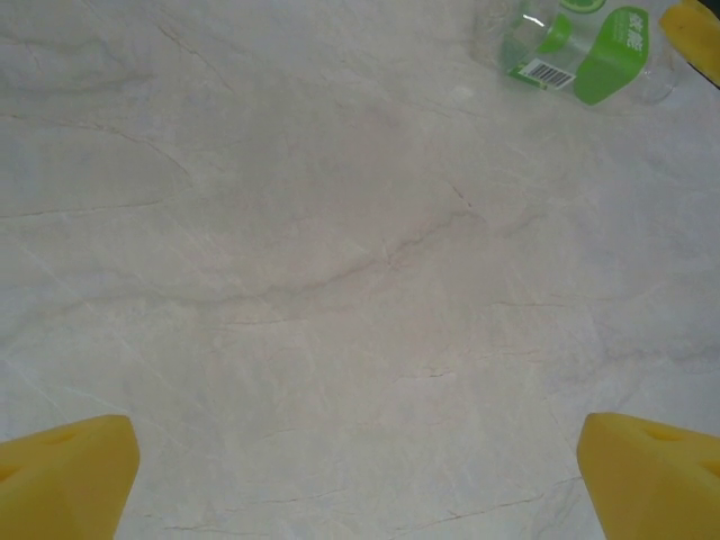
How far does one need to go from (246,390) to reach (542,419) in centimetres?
18.5

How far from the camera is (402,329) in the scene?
0.255m

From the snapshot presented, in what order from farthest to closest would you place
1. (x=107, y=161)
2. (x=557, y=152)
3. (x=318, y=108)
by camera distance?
1. (x=557, y=152)
2. (x=318, y=108)
3. (x=107, y=161)

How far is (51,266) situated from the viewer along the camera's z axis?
0.202m

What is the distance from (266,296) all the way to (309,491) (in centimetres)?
10.2

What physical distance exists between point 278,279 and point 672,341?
29.6cm

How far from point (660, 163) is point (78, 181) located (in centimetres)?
40.8

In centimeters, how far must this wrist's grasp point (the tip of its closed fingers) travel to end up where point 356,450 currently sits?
15.5

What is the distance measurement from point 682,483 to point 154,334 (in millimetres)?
206

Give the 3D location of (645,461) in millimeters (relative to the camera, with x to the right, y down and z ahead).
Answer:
(49, 32, 74)

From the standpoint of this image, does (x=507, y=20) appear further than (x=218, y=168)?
Yes

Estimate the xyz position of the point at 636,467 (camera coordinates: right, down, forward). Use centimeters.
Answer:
(4.9, 3.4, 7.6)

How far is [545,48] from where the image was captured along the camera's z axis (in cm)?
27.8

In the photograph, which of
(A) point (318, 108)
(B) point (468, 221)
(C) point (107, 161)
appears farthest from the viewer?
(B) point (468, 221)

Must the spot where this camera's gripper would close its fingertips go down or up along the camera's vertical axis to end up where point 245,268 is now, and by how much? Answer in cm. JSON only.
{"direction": "up", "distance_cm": 3.7}

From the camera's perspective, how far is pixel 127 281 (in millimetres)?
212

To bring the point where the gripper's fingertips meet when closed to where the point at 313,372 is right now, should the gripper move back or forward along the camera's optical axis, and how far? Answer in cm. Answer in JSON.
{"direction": "forward", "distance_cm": 14.2}

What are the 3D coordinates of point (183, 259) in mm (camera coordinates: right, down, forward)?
(-85, -6, 222)

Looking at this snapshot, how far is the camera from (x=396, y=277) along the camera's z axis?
25.9 cm

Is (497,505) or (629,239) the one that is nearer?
(497,505)

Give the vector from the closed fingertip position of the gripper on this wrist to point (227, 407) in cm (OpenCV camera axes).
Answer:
(-6.3, 3.2, 12.5)

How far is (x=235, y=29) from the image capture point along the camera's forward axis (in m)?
0.249

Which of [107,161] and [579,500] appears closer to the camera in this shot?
[107,161]

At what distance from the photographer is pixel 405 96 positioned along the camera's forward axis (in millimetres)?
280

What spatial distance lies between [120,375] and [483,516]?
21.2 centimetres

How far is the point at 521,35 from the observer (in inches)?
11.66

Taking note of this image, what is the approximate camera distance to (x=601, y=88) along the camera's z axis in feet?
0.968
